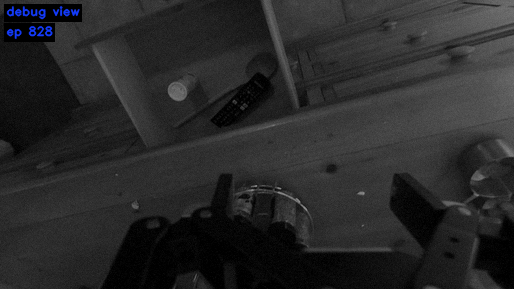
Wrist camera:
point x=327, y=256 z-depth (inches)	4
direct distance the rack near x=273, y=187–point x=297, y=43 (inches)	32
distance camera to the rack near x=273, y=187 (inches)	19
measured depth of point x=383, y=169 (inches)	19
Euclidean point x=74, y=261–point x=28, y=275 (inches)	6
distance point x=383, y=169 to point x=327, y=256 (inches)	17
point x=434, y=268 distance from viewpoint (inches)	3
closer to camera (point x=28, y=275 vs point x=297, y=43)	point x=28, y=275
